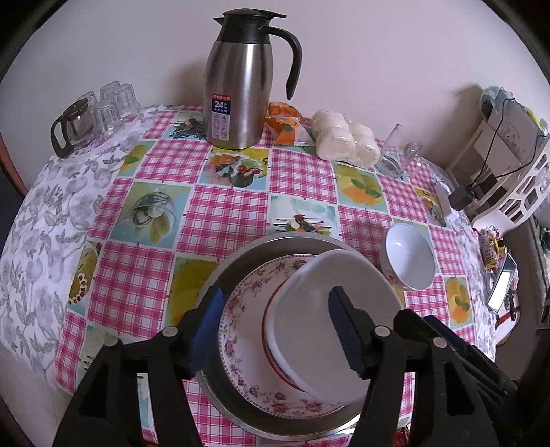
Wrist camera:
The range from the camera to the floral-patterned ceramic plate near [240, 347] is 0.191 metres.
In camera coordinates, the pink checked tablecloth near [220, 213] has a depth of 0.310 metres.
Relative to the camera, pixel [103, 317] sits at a depth of 0.198 metres.
The estimated depth of pixel [200, 344] from the camera is 0.076 metres.
